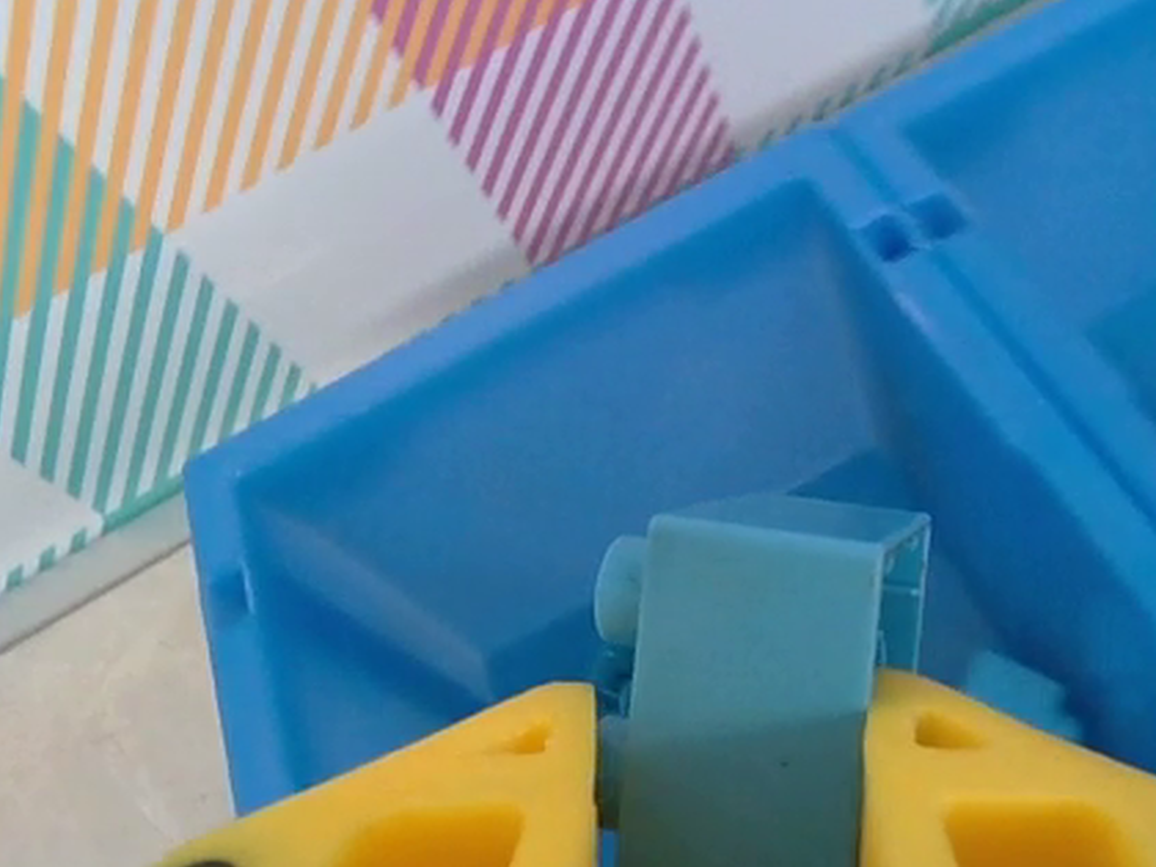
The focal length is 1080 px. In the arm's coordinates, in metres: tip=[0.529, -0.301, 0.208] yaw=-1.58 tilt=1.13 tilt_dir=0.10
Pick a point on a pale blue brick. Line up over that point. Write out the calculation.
Pale blue brick: pixel (763, 623)
Going straight down, the gripper lands at: (728, 745)
Offset right in the picture ≈ 0.006 m
Offset up in the picture ≈ 0.004 m
Picture right, in the arm's axes = (cos(yaw), sin(yaw)) = (cos(-1.58), sin(-1.58)) = (-0.009, -1.000)
Picture up, in the arm's axes = (-sin(yaw), cos(yaw)) = (1.000, -0.009)
Move = offset right · picture right + offset up · picture up = 0.006 · (-0.009, -1.000) + 0.004 · (1.000, -0.009) = (0.004, -0.006) m
New position = tip + move = (0.529, -0.301) + (0.004, -0.006) = (0.533, -0.307) m
Length of the move = √(0.004² + (-0.006)²) = 0.007 m
Lined up already (within 0.02 m)? 0.007 < 0.02, so yes
